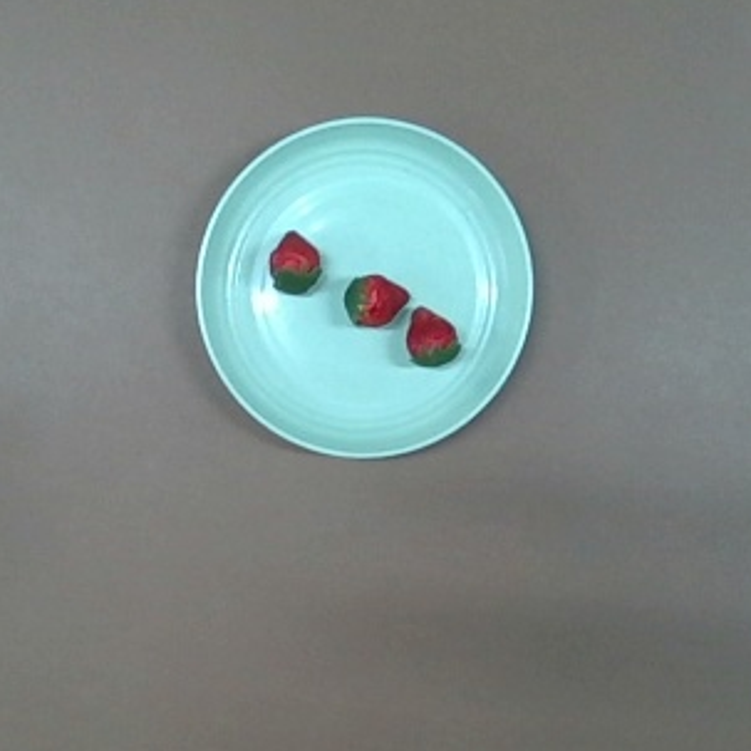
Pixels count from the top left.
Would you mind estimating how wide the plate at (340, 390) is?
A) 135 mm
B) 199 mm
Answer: B
